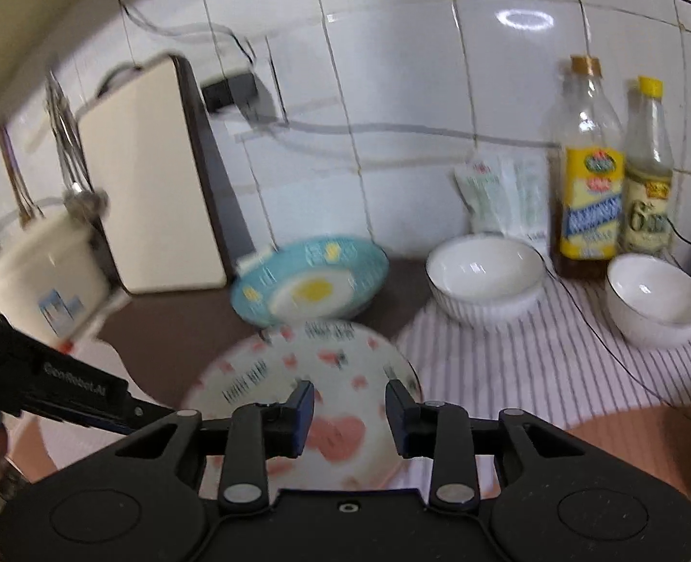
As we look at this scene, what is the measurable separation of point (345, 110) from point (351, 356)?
296mm

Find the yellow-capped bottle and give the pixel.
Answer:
(647, 177)

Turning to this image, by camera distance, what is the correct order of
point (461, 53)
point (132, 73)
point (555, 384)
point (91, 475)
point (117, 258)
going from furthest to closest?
point (117, 258), point (132, 73), point (461, 53), point (555, 384), point (91, 475)

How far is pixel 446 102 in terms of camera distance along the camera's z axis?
0.376 m

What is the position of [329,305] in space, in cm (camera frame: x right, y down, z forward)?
(-1.9, 2.9, 42.7)

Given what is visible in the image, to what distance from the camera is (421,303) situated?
40.3 centimetres

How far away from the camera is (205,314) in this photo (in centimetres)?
48.1

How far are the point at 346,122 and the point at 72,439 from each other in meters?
0.528

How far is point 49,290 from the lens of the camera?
46.3 cm

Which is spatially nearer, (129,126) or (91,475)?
(91,475)

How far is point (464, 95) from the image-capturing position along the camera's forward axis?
14.39 inches

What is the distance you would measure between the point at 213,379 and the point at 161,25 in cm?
49.3

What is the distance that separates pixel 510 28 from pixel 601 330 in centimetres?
34.6

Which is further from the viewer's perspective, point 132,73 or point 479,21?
point 132,73

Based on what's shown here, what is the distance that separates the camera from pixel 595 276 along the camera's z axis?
364 mm

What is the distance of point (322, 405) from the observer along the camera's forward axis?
0.292 m

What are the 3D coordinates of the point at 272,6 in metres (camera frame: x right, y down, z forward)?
(-0.089, -0.344, 0.345)

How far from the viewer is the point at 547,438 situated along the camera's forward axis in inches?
2.82
